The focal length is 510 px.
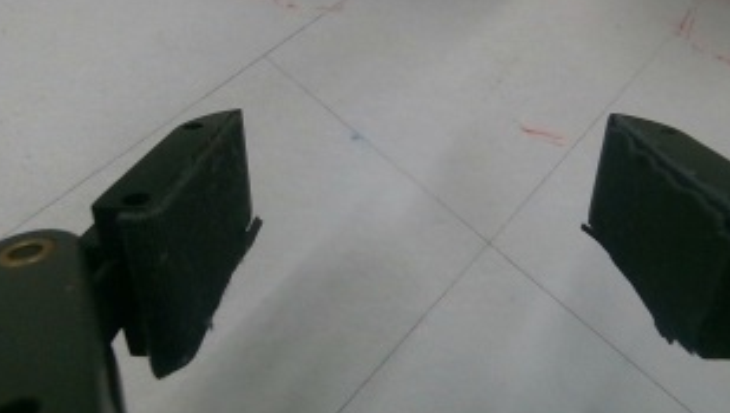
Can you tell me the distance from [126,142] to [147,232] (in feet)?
0.293

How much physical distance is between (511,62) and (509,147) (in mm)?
34

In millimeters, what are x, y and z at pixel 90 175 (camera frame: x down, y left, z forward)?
(-9, 76, 145)

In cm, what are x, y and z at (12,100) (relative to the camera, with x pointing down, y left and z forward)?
(-3.1, 10.4, 15.4)

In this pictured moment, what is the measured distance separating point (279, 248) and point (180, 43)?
80 mm

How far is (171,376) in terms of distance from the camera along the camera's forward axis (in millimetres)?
123

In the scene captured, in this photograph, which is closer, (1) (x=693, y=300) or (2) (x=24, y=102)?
(1) (x=693, y=300)

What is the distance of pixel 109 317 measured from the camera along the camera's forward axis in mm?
73

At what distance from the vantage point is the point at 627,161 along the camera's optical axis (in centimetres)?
9.3

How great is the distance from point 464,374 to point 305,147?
0.251 ft

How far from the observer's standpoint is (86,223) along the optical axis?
13.8cm

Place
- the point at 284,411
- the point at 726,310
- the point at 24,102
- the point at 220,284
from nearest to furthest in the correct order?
the point at 726,310, the point at 220,284, the point at 284,411, the point at 24,102

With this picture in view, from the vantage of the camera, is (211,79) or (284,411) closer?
(284,411)

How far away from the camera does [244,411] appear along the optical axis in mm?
120

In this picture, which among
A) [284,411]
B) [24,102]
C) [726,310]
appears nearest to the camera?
[726,310]

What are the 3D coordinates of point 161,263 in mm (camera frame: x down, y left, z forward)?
(8, 29, 74)

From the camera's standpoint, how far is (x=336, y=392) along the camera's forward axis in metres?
0.122

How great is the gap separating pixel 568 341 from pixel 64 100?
158mm

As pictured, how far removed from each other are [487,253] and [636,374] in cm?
4.7

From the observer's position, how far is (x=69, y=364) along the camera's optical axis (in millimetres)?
55

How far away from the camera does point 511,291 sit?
13.5 centimetres

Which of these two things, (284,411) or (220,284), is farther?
(284,411)

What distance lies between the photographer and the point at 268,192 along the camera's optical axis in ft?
0.475
